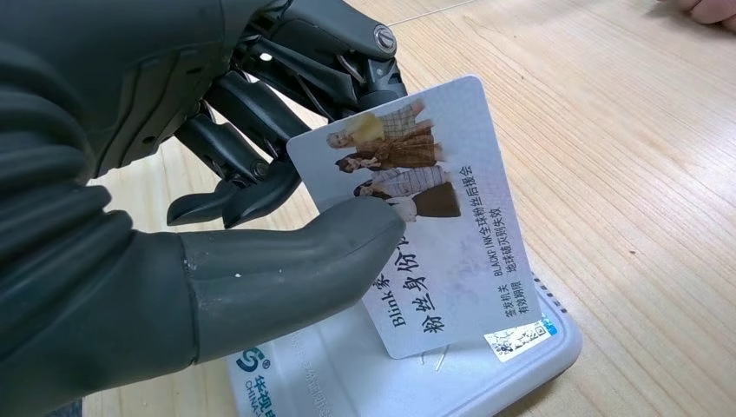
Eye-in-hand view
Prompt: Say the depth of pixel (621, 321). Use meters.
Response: 0.153

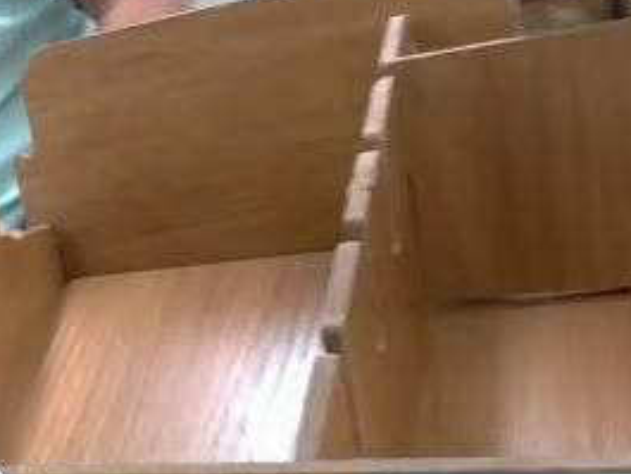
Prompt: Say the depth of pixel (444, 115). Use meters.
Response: 0.204

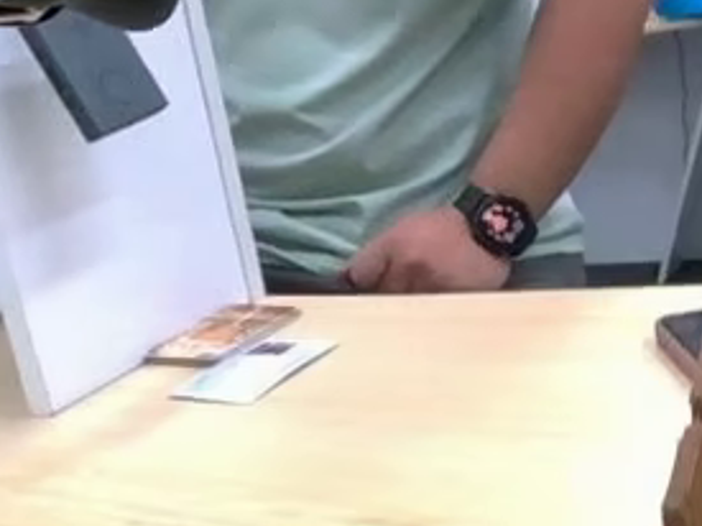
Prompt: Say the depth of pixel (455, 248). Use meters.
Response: 0.854

